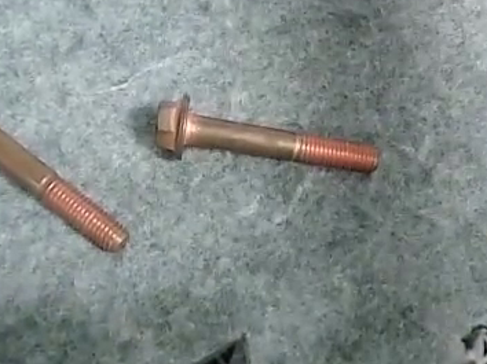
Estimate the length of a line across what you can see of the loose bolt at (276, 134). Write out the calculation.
True span ≈ 7.0 cm
Endpoints: (157, 123), (367, 143)
Span in pixels = √((367 − 157)² + (143 − 123)²) = 211 px
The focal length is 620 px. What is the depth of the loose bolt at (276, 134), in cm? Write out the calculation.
Distance = focal length × true span ÷ span in pixels = 620 × 7.0 ÷ 211 = 20.6 cm
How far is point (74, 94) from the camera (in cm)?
21.2
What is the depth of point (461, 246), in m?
0.212
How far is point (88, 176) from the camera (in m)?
0.203
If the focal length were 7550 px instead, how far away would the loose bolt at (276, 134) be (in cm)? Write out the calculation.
Distance = focal length × true span ÷ span in pixels = 7550 × 7.0 ÷ 211 = 250.5 cm
